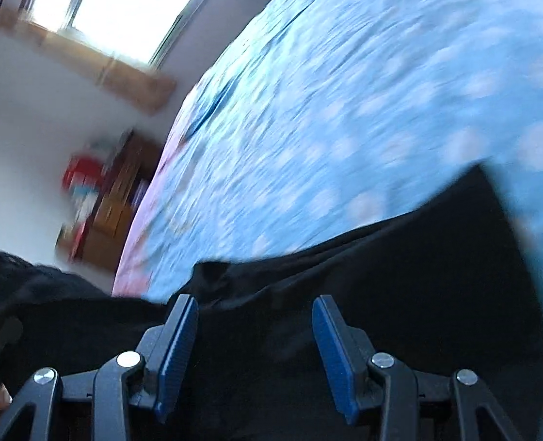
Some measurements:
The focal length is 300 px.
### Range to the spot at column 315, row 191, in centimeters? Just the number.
28.5

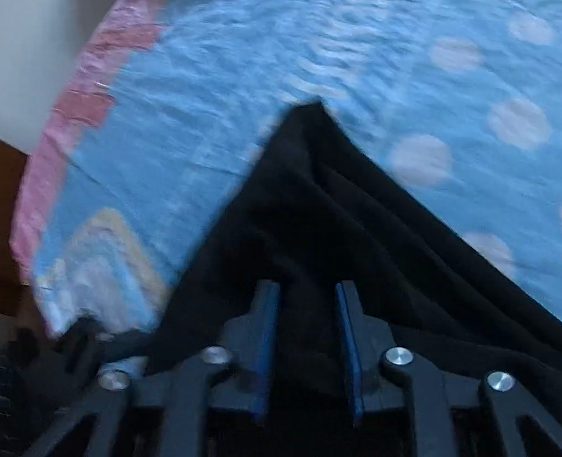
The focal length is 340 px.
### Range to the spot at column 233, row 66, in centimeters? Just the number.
26.1

